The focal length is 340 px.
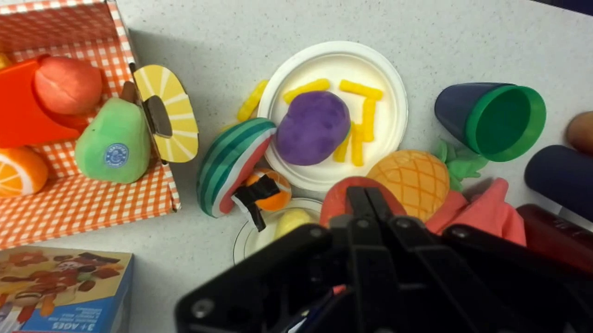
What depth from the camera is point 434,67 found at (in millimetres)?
400

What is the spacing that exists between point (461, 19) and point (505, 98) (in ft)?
0.340

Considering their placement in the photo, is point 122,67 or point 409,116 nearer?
point 122,67

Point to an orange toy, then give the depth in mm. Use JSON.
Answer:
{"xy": [20, 172], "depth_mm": 323}

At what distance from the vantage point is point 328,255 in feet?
0.397

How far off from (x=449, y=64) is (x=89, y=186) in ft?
1.373

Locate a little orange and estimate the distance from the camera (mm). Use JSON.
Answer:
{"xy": [274, 199], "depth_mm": 367}

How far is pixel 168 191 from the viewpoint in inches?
12.56

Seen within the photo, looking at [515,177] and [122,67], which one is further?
[515,177]

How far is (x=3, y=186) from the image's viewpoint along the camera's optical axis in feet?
1.046

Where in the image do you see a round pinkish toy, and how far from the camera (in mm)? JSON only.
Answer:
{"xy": [69, 86], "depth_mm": 290}

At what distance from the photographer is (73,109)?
299 mm

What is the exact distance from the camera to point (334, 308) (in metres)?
0.089

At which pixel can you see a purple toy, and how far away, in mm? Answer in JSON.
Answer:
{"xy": [312, 127], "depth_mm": 332}

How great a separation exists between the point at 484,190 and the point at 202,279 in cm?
41.1

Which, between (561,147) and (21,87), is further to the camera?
(561,147)

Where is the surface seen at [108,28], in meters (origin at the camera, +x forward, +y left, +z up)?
(0.295, 0.164, 0.120)

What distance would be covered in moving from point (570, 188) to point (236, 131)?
41.7 cm

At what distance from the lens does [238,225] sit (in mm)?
433

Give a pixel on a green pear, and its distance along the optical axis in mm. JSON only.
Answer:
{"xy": [113, 139], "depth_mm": 303}

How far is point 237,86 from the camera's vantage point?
1.207ft

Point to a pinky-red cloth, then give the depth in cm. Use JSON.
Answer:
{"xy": [493, 215], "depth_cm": 43.3}

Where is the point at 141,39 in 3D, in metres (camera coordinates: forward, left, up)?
(0.335, 0.154, 0.126)
